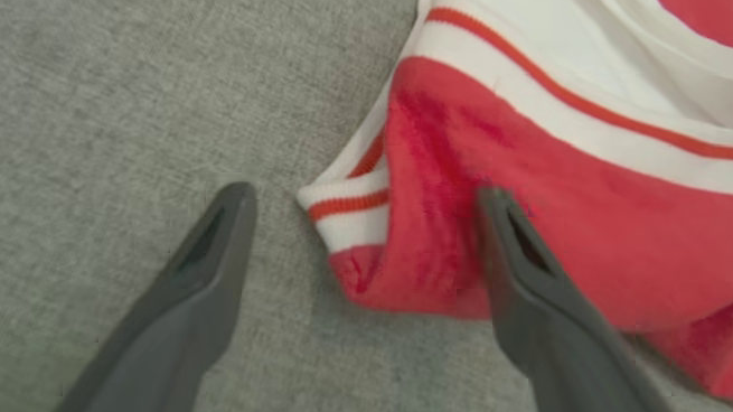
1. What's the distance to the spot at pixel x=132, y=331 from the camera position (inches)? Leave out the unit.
2.8
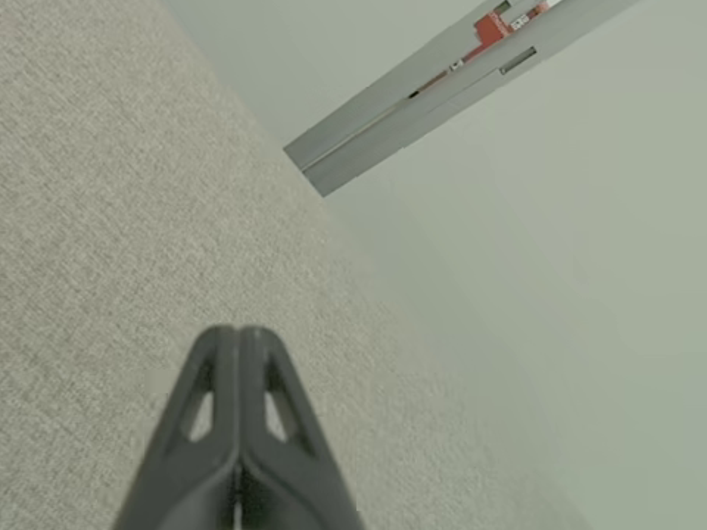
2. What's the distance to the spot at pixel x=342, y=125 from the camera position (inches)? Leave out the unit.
29.8
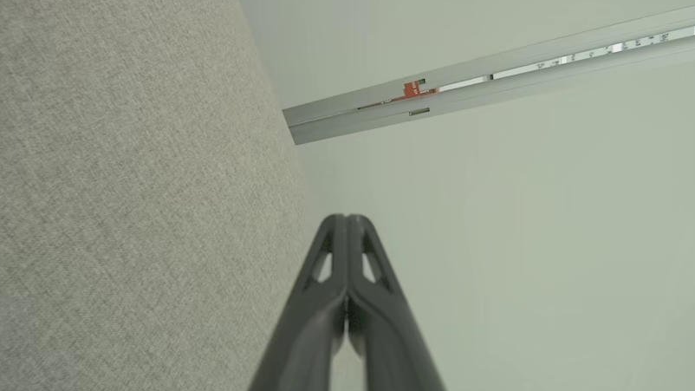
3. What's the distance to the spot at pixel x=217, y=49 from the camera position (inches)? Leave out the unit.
12.1
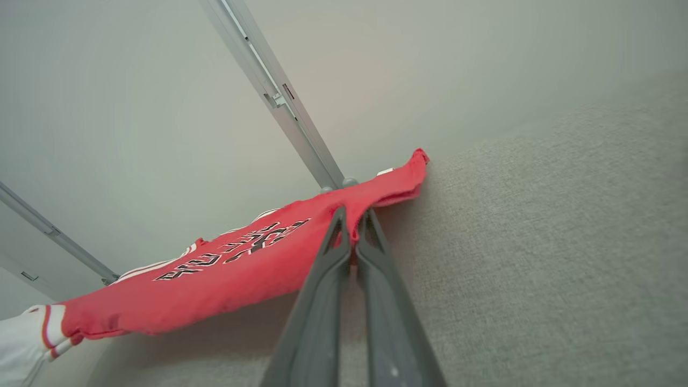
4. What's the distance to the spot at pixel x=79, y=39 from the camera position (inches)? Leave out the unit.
21.5
